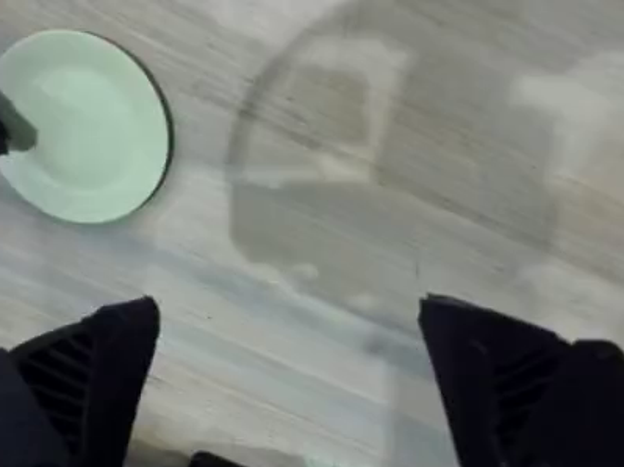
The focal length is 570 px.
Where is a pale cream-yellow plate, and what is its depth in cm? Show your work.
Position in the image: (83, 127)
Edge pixels: (75, 31), (90, 224)
Size in pixels = √((90 − 75)² + (224 − 31)²) = 194 px
Actual size ≈ 11.4 cm
Depth = focal length × actual size ÷ size in pixels = 570 × 11.4 ÷ 194 = 33.5 cm
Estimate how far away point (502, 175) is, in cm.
33.9
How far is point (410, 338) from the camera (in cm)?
38.6
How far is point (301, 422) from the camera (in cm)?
41.9
